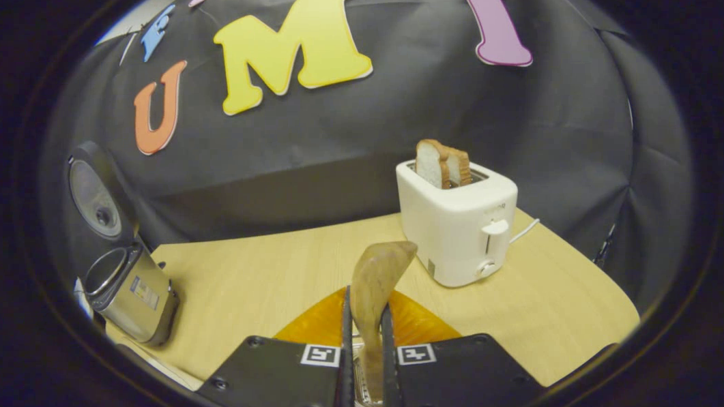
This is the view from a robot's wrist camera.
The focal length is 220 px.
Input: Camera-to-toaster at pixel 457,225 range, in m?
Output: 0.238
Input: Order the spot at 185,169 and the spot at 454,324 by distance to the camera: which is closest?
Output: spot at 454,324
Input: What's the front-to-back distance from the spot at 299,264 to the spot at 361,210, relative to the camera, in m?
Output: 0.109
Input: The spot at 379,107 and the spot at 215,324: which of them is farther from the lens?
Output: spot at 379,107
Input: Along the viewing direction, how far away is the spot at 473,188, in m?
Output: 0.250
